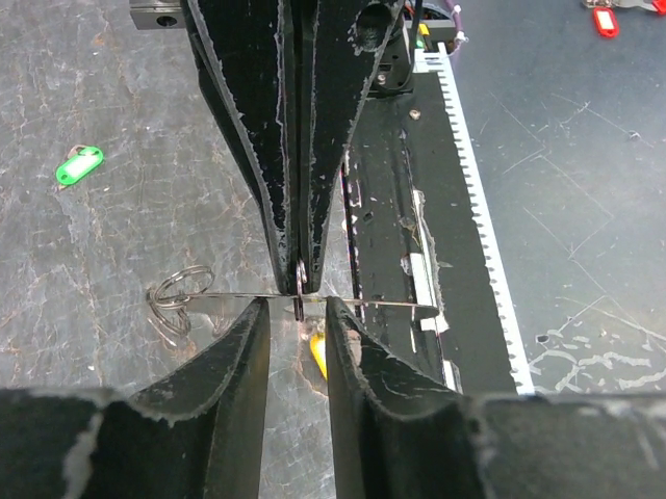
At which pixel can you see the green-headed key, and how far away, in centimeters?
(79, 165), 41.6 centimeters

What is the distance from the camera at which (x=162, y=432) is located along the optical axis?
1.65 inches

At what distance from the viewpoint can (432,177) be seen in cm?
43.7

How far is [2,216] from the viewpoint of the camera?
0.391 metres

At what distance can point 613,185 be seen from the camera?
446mm

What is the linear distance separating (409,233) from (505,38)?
291 millimetres

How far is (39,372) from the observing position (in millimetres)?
334

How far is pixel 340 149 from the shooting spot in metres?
0.108

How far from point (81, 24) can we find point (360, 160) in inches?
14.78

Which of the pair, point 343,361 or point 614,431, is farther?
point 343,361

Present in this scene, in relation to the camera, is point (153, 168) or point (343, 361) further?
point (153, 168)

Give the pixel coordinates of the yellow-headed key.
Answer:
(317, 355)

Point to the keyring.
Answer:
(301, 296)

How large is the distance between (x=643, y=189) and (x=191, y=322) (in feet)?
1.426

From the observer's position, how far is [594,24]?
1.809 feet

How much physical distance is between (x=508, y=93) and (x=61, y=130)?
469mm

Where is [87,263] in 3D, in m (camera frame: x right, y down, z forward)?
(-0.214, 0.012, 0.377)

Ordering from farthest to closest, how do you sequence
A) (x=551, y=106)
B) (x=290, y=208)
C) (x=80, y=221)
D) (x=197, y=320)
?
(x=551, y=106), (x=80, y=221), (x=197, y=320), (x=290, y=208)

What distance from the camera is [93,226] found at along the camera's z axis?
0.393 metres

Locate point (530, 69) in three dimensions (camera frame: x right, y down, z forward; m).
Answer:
(0.217, -0.200, 0.512)
